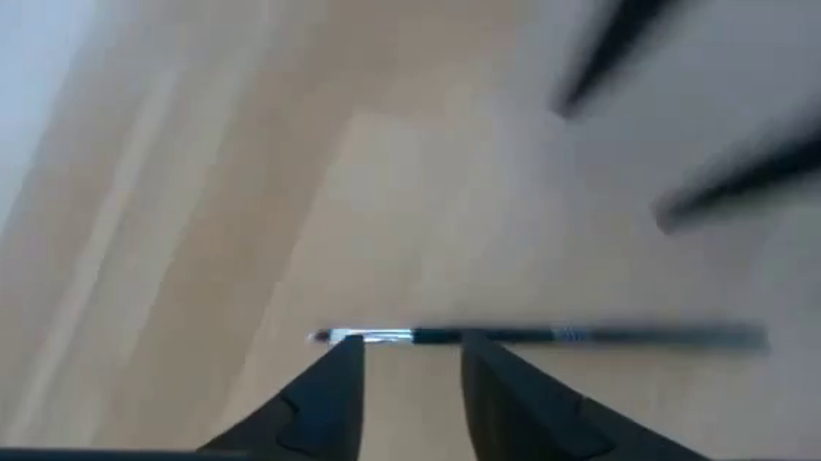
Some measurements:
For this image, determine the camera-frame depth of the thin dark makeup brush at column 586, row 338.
About 15.6 cm from the camera.
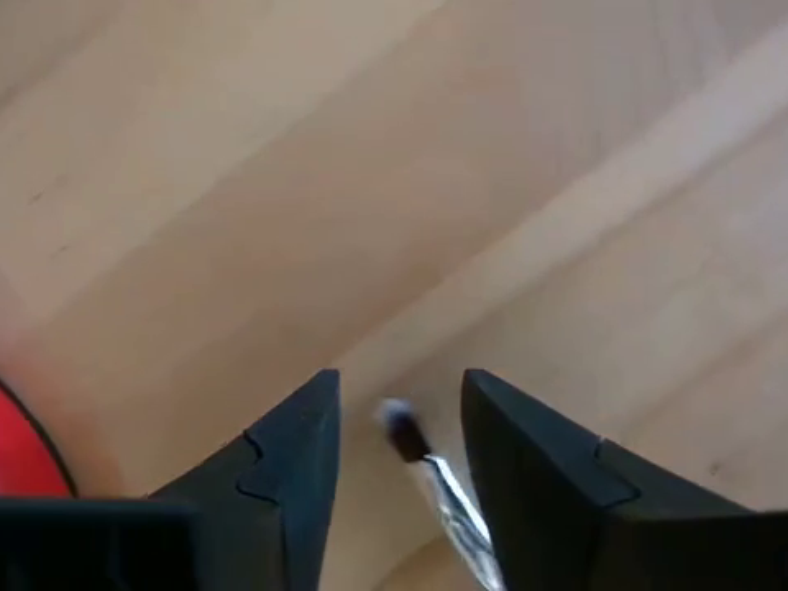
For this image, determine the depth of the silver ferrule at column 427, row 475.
About 11.0 cm from the camera.
